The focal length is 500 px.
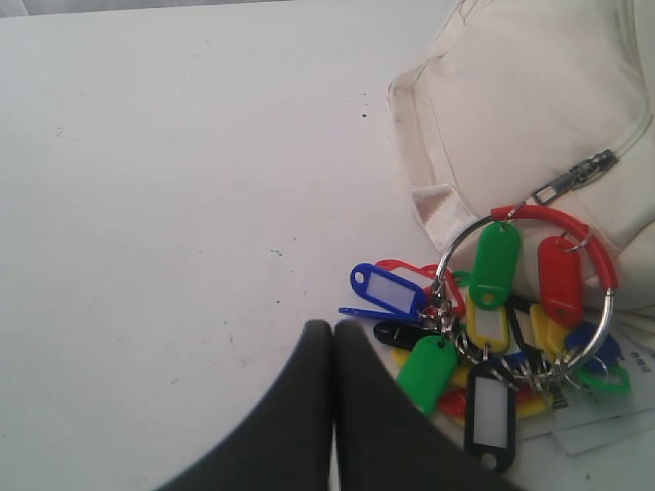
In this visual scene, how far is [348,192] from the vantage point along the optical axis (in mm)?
371

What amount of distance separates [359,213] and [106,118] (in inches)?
10.55

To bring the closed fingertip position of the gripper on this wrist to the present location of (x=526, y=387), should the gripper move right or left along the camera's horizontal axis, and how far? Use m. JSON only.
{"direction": "right", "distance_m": 0.090}

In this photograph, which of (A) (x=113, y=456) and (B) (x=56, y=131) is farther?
(B) (x=56, y=131)

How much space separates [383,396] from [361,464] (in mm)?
19

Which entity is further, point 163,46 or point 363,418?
point 163,46

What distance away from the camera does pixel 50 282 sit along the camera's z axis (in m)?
0.32

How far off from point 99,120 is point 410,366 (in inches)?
14.55

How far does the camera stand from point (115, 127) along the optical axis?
45.5cm

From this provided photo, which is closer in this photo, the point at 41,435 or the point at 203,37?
the point at 41,435

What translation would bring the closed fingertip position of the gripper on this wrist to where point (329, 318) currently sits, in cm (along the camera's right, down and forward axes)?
(0.0, 2.3, 16.7)

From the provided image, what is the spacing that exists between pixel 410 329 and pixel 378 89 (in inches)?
11.23

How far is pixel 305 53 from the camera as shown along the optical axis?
54.9 cm

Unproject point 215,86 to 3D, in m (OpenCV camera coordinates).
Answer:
(-0.110, -0.136, 0.504)

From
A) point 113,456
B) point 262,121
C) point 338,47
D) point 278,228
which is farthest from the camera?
point 338,47

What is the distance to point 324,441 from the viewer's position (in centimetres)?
7.3

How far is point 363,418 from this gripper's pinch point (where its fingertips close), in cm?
4.3

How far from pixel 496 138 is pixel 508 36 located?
8.5cm

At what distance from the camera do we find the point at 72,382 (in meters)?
0.27

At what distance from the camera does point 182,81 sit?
51.5 cm

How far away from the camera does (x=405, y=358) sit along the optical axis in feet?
0.85

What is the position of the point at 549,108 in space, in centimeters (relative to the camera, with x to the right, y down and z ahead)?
(12.3, -6.3, 28.0)

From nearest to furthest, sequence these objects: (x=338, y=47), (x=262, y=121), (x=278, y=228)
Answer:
(x=278, y=228) < (x=262, y=121) < (x=338, y=47)

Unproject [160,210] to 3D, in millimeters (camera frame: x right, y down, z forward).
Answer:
(-120, -9, 366)

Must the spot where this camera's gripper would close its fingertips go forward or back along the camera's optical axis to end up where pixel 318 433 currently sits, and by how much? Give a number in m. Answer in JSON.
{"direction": "back", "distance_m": 0.046}

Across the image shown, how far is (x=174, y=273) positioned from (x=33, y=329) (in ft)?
0.27

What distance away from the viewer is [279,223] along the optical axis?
0.35m
